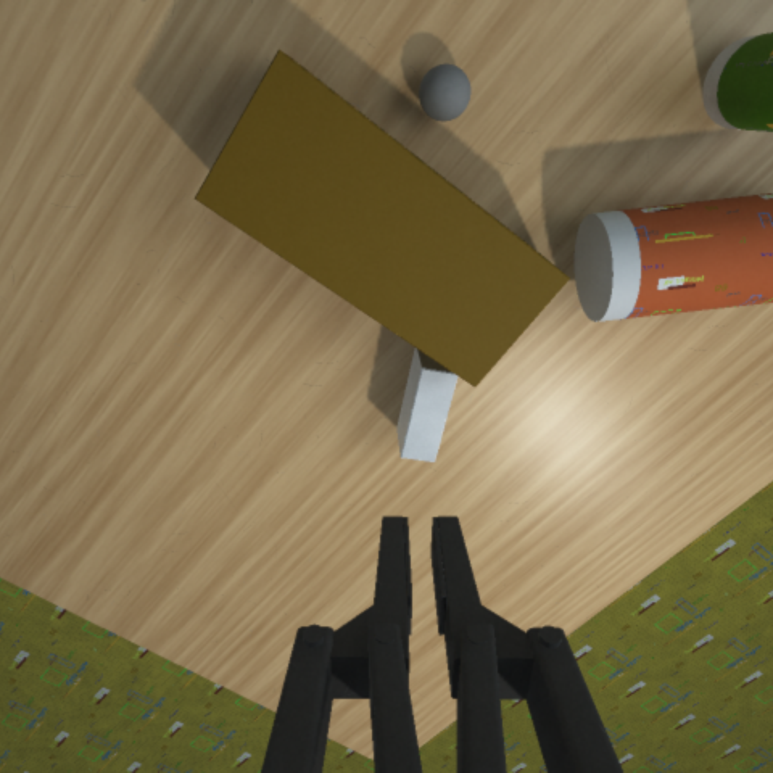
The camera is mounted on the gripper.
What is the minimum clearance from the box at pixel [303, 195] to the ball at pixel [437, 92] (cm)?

2.0

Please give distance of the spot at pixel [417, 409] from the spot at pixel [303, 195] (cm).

15.1

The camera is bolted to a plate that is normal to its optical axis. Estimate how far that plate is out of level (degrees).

26

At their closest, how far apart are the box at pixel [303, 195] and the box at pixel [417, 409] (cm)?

0.5

